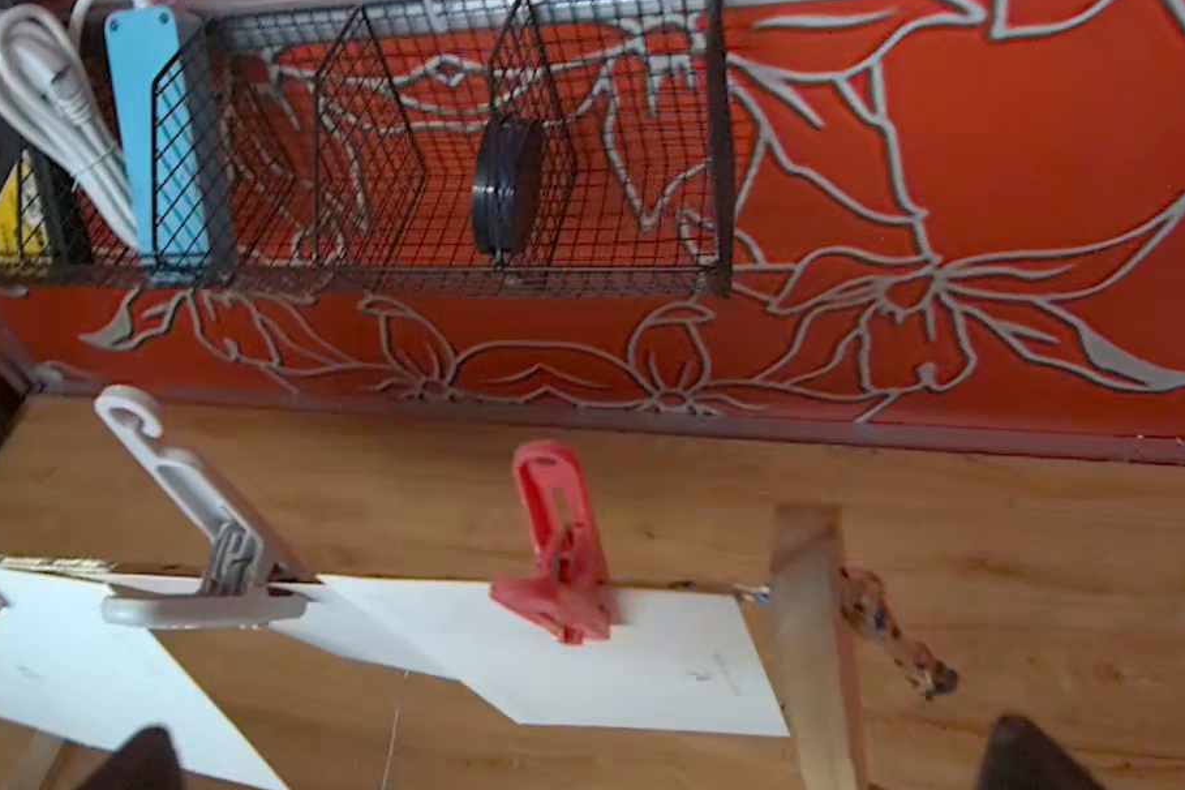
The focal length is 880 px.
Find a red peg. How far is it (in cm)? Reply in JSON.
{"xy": [562, 552], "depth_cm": 17.2}
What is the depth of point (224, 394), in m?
0.92
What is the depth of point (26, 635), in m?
0.27
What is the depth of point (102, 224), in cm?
61.3
